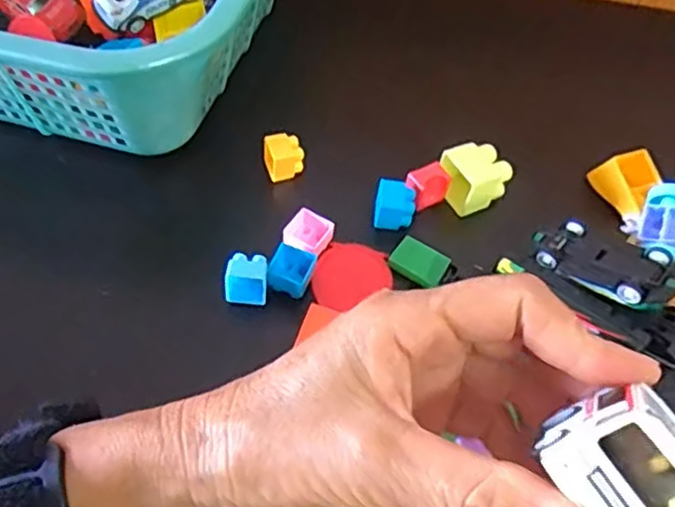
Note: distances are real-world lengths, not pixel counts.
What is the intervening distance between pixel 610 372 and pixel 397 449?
66 millimetres

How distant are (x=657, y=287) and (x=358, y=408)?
6.93 inches

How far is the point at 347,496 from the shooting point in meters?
0.189

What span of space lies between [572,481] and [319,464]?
0.065m

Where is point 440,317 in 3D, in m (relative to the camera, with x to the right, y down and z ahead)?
(0.030, 0.019, 0.205)

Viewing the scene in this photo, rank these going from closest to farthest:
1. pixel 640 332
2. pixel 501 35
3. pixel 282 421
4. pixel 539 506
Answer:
pixel 539 506 → pixel 282 421 → pixel 640 332 → pixel 501 35

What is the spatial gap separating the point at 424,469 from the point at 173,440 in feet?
0.263

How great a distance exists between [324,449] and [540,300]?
3.03 inches

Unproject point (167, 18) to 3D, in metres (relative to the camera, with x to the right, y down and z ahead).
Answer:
(-0.098, -0.135, 0.353)

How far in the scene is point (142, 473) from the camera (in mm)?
207

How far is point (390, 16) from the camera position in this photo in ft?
1.815

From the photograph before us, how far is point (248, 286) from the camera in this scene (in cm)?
32.5

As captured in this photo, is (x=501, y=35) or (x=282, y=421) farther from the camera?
(x=501, y=35)

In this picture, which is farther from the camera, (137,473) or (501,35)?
(501,35)

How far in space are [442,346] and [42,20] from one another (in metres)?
0.276

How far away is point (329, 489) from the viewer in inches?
7.52

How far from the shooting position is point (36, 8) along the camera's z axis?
1.087 feet

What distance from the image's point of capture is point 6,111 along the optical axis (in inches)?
14.65

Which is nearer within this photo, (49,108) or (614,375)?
(614,375)

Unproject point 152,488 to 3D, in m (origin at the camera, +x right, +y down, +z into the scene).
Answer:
(-0.061, 0.078, 0.209)

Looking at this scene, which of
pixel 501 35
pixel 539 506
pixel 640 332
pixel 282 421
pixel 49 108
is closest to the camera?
pixel 539 506

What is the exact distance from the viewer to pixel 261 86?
54.4 cm

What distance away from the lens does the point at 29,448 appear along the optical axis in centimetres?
21.4
